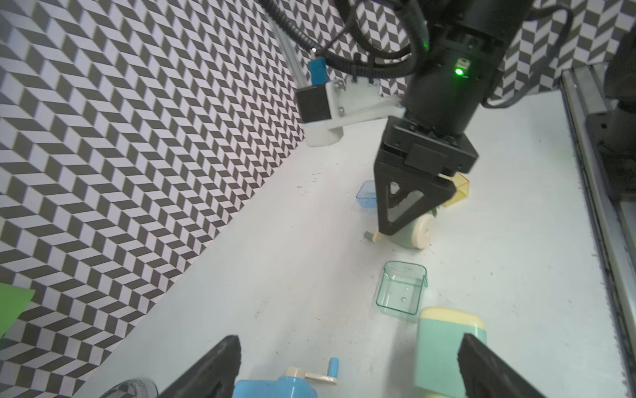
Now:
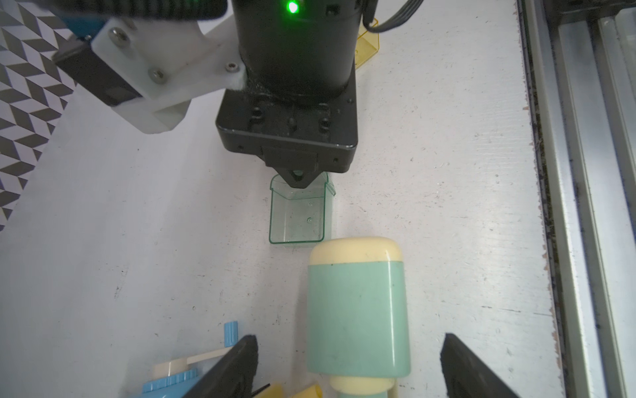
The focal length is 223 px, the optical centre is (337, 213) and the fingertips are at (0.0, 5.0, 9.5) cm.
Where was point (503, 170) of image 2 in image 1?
[575, 298]
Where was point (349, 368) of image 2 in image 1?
[446, 390]
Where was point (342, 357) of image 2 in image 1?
[442, 381]
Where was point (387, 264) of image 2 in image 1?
[474, 328]
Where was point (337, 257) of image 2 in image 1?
[440, 316]
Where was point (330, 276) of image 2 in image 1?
[435, 327]
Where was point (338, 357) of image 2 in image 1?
[440, 381]
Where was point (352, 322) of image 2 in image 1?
[447, 363]
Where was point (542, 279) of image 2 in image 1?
out of view
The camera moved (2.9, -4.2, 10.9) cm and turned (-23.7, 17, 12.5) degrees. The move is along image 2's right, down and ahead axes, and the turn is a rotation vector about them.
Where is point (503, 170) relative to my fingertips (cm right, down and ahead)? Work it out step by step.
In image 1: (575, 298)
Lens distortion: small
Without the rotation = (575, 298) rotated by (23.7, -17, -12.5) degrees = (463, 160)
Parallax in x = 463 - 503 = -40 px
Pixels from centre = 463 - 337 = 126 px
Depth = (focal length · move right - pixels from centre · move ahead) / parallax = (223 · 2.9 - 126 · 10.9) / (-40) = (646.7 - 1373.4) / (-40) = -726.7 / (-40) = 18.2 cm
Right of the camera ≈ 13.5 cm
Down from the camera ≈ -3.3 cm
Offset = (right, down, depth) - fingertips = (13.5, -3.3, 18.2) - (0.0, 5.0, 9.5) = (13.5, -8.3, 8.7) cm
Between the fingers? no
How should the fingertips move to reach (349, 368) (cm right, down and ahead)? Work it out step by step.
In image 1: (446, 390)
Lens distortion: small
Without the rotation = (446, 390) rotated by (23.7, -17, -12.5) degrees = (379, 250)
Parallax in y = 250 - 368 = -118 px
Pixels from centre = 250 - 213 = 37 px
Depth = (focal length · move down - pixels from centre · move ahead) / parallax = (223 · (-4.2) - 37 · 10.9) / (-118) = (-936.6 - 403.3) / (-118) = -1339.9 / (-118) = 11.4 cm
Right of the camera ≈ 0.6 cm
Down from the camera ≈ 7.4 cm
Offset = (right, down, depth) - fingertips = (0.6, 7.4, 11.4) - (0.0, 5.0, 9.5) = (0.6, 2.4, 1.9) cm
Between the fingers? no
